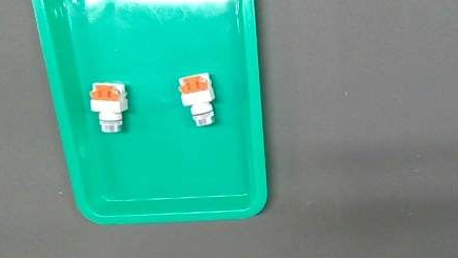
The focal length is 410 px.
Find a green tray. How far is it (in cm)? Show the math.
Location: (146, 22)
Endpoints: (53, 96), (259, 82)
Apparent span = √((259 - 53)² + (96 - 82)²) = 206 px
Real span ≈ 26.3 cm
Depth = focal length · real span / apparent span = 410 · 26.3 / 206 = 52.3 cm
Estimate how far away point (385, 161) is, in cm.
56.6
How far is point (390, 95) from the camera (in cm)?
53.9
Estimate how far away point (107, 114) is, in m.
0.519
